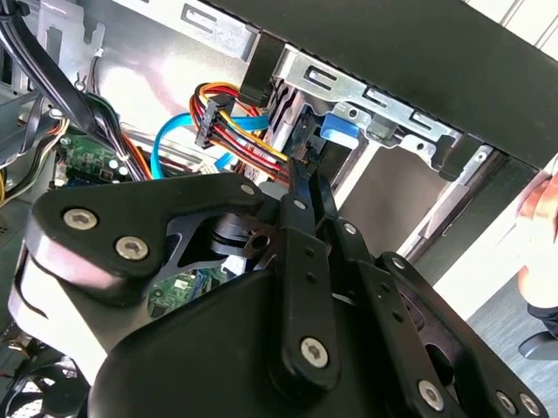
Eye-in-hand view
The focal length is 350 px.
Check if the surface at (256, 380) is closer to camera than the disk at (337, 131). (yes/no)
yes
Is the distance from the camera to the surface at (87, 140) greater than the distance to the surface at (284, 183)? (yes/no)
yes
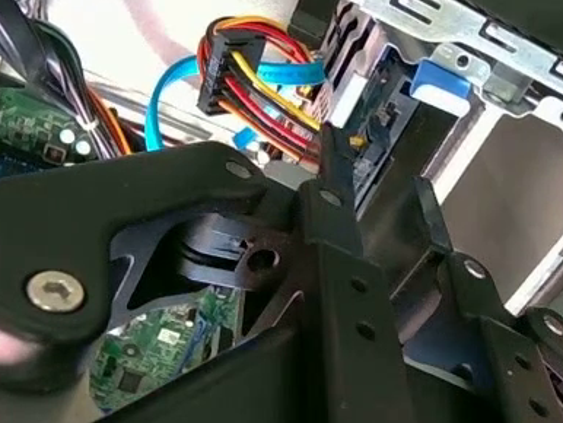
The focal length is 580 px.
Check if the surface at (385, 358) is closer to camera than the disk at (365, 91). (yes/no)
yes
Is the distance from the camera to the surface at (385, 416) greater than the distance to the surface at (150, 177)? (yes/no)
no
